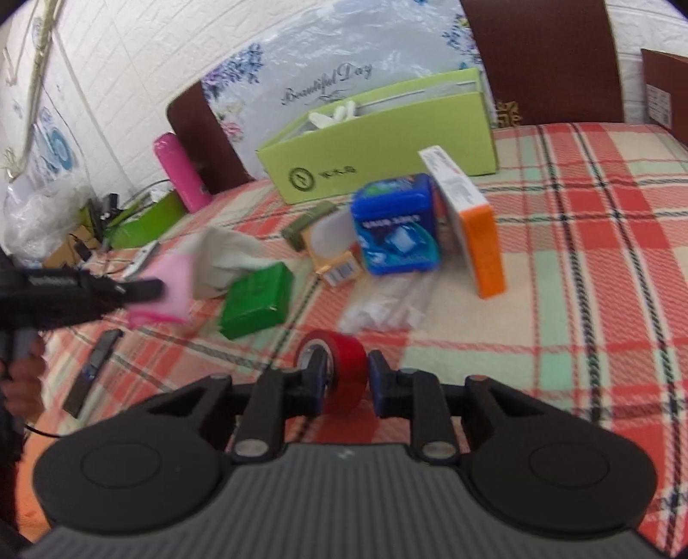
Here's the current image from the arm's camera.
Question: Quick one: depth of the blue plastic case at 396,228 (centimeters)? Leave out the unit.
Answer: 20.6

Question: Give me the direct distance from the red tape roll at 344,366 to the light green box at 387,151. Report lengths in centimeters. Leave out the unit.
Answer: 25.8

Question: The bench at 602,241 — depth (centimeters)? Leave out the unit.
Answer: 17.9

Question: So how far away from us is the dark green box at 258,301 in this picture (centimeters)? Leave out the unit.
Answer: 24.8

Question: depth of the point at 533,70
Report lengths in centimeters. Leave out the unit.
Answer: 30.5

Question: In this photo, does the pink bottle at 181,172 lie less than 30 cm from the point the shot was taken from? Write 1 for yes and 0 for no.
Answer: 0

